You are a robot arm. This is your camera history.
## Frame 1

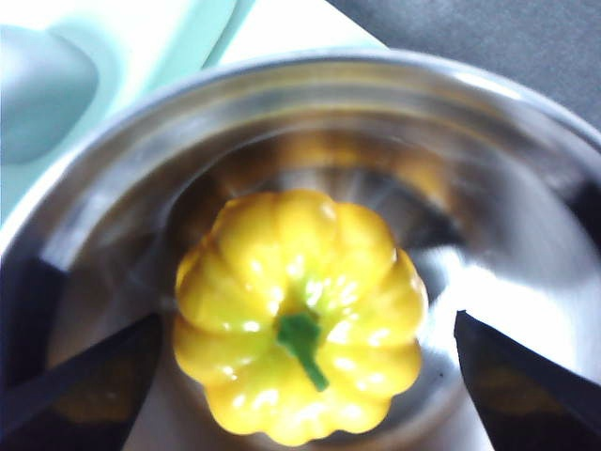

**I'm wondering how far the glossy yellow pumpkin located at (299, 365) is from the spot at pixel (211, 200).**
5.8 centimeters

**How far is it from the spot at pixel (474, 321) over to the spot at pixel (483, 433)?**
6.8 centimeters

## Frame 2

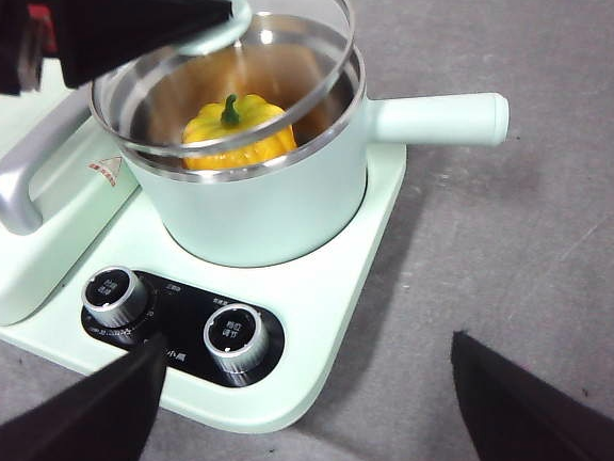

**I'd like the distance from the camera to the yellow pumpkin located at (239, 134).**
23.5 centimeters

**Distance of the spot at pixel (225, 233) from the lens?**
28.4 centimeters

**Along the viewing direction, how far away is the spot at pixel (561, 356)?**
30.3 centimeters

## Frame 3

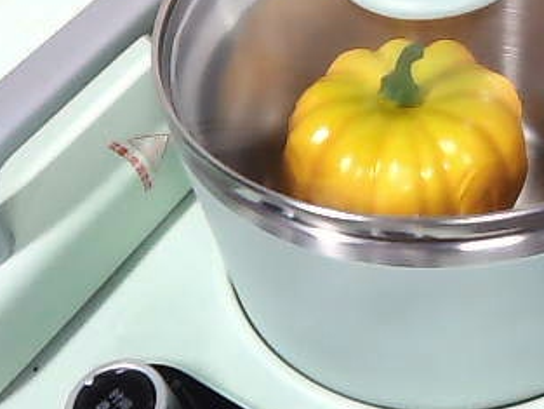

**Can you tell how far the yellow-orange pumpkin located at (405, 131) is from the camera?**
24.1 centimeters

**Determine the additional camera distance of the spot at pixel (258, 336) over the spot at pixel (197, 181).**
5.4 centimeters

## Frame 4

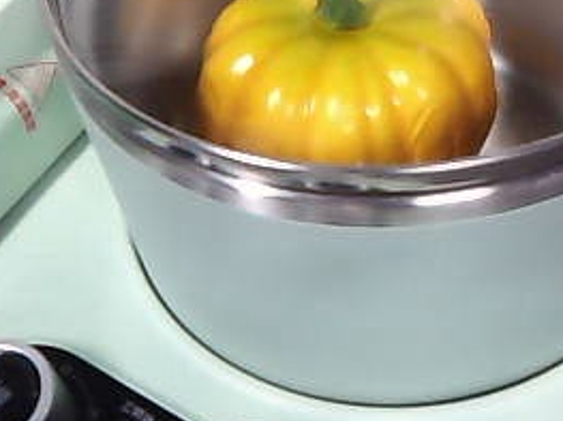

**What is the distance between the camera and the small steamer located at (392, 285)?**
19.9 centimeters

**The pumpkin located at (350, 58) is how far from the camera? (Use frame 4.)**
24.3 centimeters

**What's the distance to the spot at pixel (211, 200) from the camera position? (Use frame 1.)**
13.6 centimeters

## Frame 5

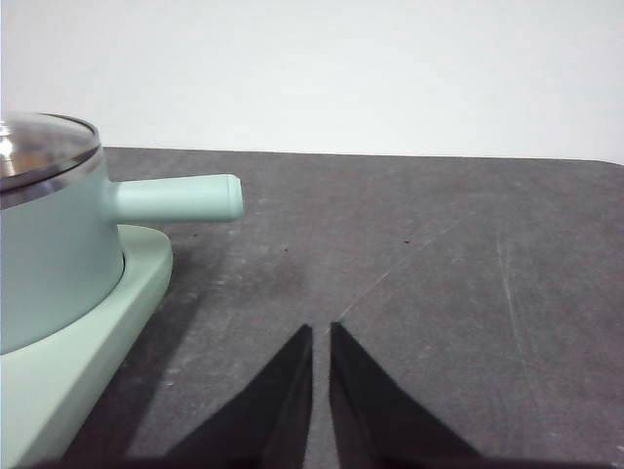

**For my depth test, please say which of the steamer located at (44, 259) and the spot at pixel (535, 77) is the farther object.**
the spot at pixel (535, 77)

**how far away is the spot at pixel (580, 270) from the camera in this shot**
41.2 centimeters

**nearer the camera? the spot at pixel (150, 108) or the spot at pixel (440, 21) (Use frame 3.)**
the spot at pixel (440, 21)

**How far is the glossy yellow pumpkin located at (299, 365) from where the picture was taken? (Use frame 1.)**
11.5 centimeters

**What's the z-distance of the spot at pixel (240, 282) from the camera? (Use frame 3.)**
24.7 centimeters

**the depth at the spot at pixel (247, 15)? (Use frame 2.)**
27.2 centimeters

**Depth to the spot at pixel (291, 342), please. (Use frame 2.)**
27.2 centimeters

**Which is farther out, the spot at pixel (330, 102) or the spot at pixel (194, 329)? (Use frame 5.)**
the spot at pixel (330, 102)

